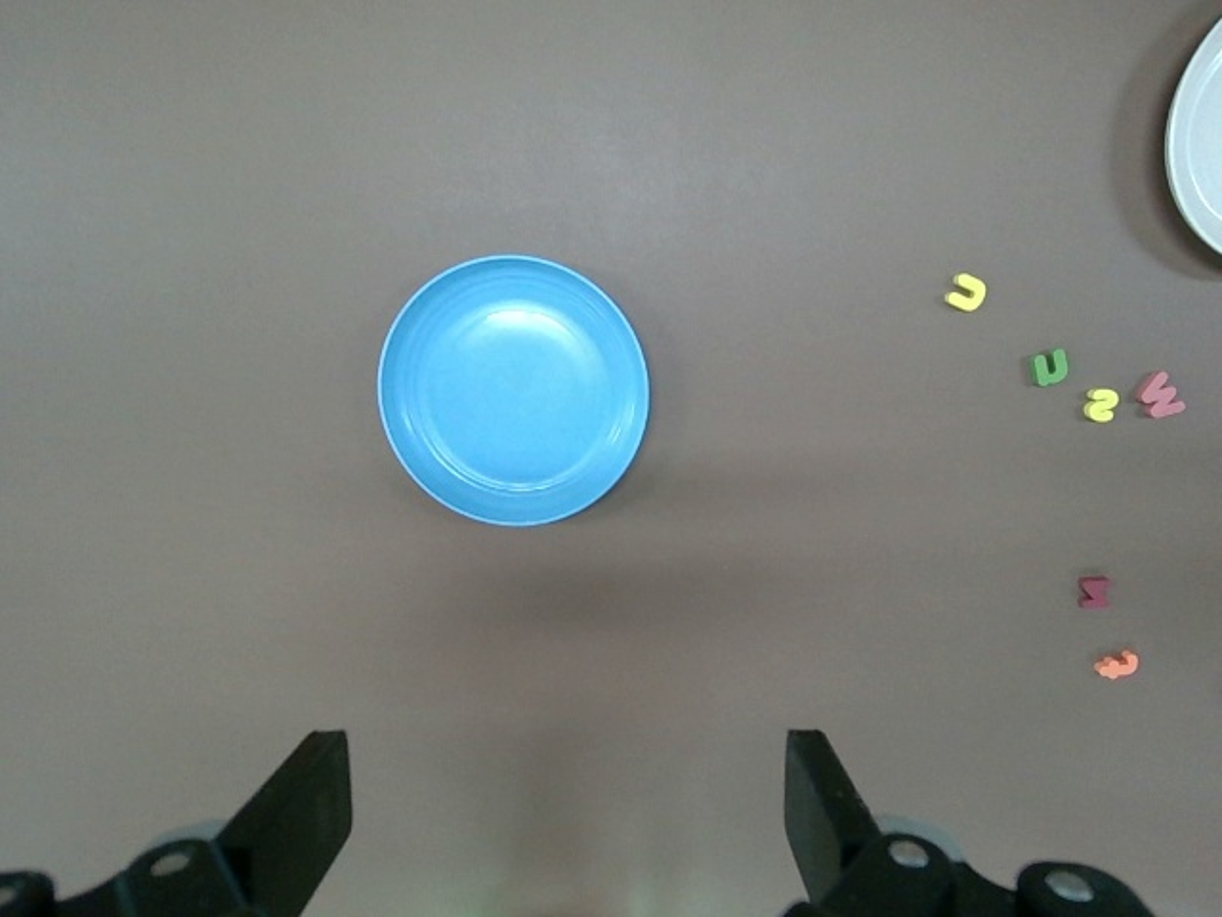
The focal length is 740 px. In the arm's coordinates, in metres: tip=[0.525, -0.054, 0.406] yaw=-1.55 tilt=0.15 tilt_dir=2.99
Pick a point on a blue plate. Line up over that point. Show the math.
Blue plate: pixel (510, 373)
Spot straight below the gripper: (616, 424)
Error right in the picture ≈ -0.078 m
Error up in the picture ≈ 0.039 m
Picture right, in the arm's axes = (cos(yaw), sin(yaw)) = (cos(-1.55), sin(-1.55)) = (0.021, -1.000)
Picture up, in the arm's axes = (-sin(yaw), cos(yaw)) = (1.000, 0.021)
Move = error right × picture right + error up × picture up = -0.078 × (0.021, -1.000) + 0.039 × (1.000, 0.021) = (0.037, 0.079) m
Target = tip + move = (0.525, -0.054) + (0.037, 0.079) = (0.562, 0.025) m
Length of the move = √(0.037² + 0.079²) = 0.087 m
Lined up before moving (within 0.02 m)? 0.087 ≥ 0.02, so no
